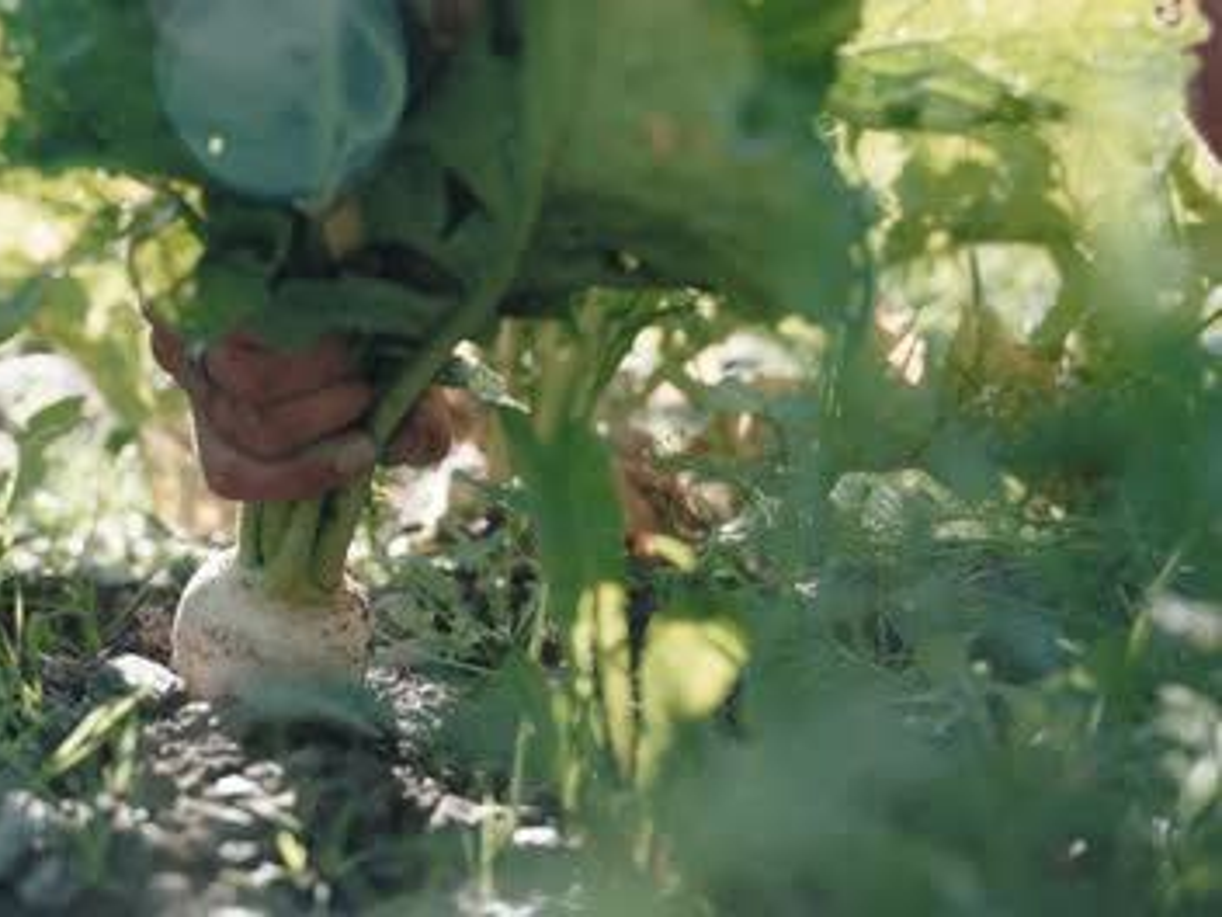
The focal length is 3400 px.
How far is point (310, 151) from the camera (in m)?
1.152
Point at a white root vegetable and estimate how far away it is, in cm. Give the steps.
Pixel: (265, 633)
Endpoints: (175, 630), (369, 640)
Size in the image = √((369 - 175)² + (640 - 630)²) = 194 px
Real size ≈ 7.4 cm
Distance from the camera = focal length × real size / size in the image = 3400 × 7.4 / 194 = 129.7 cm
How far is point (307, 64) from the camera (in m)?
1.141
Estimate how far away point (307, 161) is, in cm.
115.5
